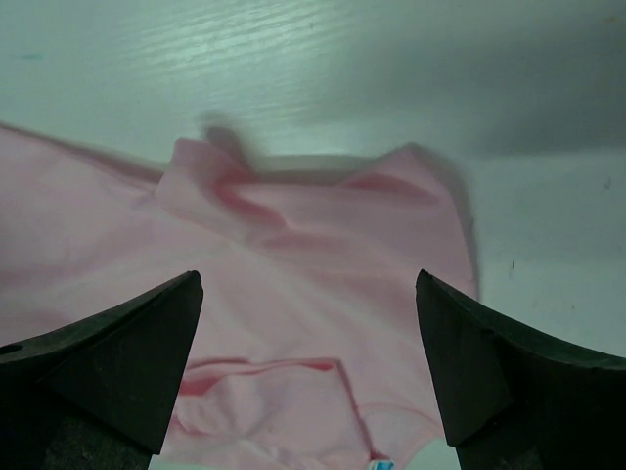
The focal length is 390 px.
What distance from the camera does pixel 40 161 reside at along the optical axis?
0.25 metres

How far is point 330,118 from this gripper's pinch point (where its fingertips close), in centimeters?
8.6

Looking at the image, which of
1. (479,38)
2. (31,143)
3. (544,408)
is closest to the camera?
(544,408)

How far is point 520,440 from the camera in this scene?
0.234ft

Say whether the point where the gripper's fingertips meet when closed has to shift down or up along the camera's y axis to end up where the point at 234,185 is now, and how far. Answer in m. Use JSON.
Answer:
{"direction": "up", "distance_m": 0.044}

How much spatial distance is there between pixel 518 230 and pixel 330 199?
10.0 cm

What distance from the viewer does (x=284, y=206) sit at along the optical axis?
0.720 ft

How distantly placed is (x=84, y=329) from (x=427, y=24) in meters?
0.16

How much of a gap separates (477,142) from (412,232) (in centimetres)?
5.7

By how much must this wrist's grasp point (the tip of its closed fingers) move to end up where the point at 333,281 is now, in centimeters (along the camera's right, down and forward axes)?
(1.3, 1.2, 9.5)

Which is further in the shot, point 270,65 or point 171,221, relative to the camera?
point 171,221

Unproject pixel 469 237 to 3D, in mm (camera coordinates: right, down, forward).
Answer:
(80, 2, 206)

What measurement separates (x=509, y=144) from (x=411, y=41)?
0.213ft

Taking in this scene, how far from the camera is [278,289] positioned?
26.1 centimetres

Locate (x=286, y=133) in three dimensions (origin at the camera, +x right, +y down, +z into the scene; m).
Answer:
(-0.018, -0.052, 0.201)

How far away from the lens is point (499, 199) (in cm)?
19.2

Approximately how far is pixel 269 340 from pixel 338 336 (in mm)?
56

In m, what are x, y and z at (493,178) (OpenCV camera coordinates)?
(0.084, -0.027, 0.187)

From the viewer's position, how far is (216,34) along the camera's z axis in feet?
0.60

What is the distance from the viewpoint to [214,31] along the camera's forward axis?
182 mm

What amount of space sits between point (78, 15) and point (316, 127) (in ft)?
0.44

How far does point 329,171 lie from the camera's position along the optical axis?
0.676 ft

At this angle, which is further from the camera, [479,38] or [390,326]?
[390,326]

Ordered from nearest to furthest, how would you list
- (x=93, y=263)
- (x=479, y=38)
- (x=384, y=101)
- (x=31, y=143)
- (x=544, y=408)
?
1. (x=544, y=408)
2. (x=479, y=38)
3. (x=384, y=101)
4. (x=31, y=143)
5. (x=93, y=263)

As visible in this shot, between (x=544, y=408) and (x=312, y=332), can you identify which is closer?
(x=544, y=408)

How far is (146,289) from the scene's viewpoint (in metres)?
0.30

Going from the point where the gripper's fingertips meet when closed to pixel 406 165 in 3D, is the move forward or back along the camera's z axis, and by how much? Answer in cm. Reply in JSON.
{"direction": "forward", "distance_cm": 4.3}
